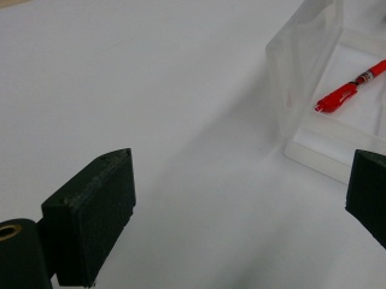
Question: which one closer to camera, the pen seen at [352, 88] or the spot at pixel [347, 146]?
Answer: spot at pixel [347, 146]

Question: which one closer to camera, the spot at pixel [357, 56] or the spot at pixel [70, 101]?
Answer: spot at pixel [70, 101]

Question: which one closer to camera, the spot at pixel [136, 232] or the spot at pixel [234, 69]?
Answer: spot at pixel [136, 232]

